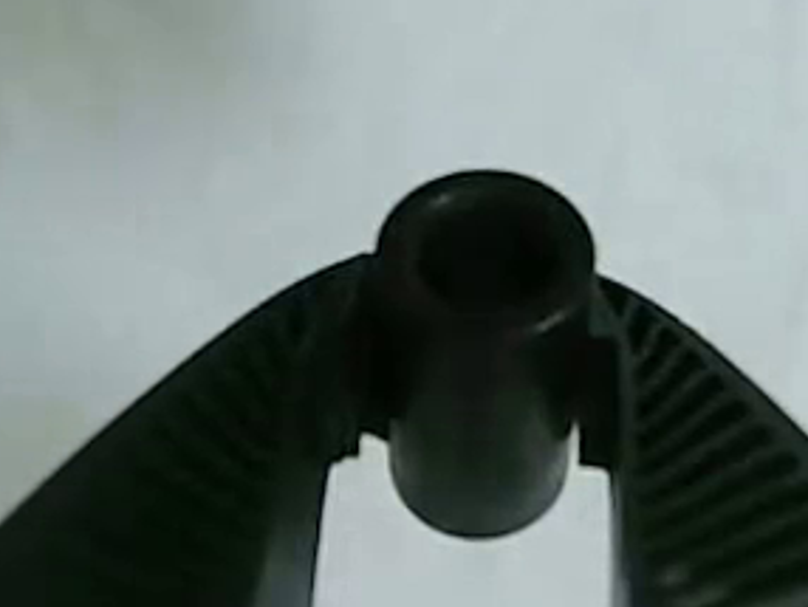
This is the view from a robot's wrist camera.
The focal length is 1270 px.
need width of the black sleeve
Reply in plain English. The width across the black sleeve works out to 2.0 centimetres.
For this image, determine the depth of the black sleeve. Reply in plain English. From where the picture was taken, the black sleeve is about 11.9 centimetres away.
